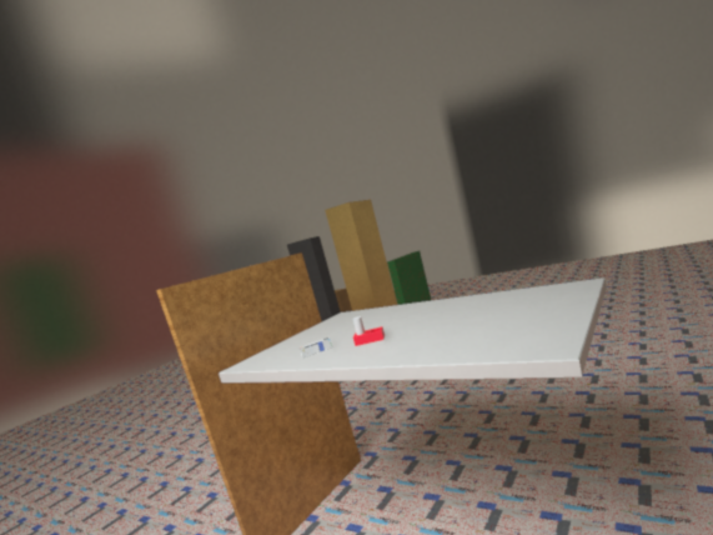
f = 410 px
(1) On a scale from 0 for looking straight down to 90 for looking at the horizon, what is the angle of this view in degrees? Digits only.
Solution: 86
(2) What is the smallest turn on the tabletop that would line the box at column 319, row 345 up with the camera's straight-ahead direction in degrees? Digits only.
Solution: 70
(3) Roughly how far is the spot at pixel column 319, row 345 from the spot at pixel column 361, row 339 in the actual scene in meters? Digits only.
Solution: 0.12
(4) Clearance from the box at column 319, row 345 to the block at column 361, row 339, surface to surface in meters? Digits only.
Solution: 0.07
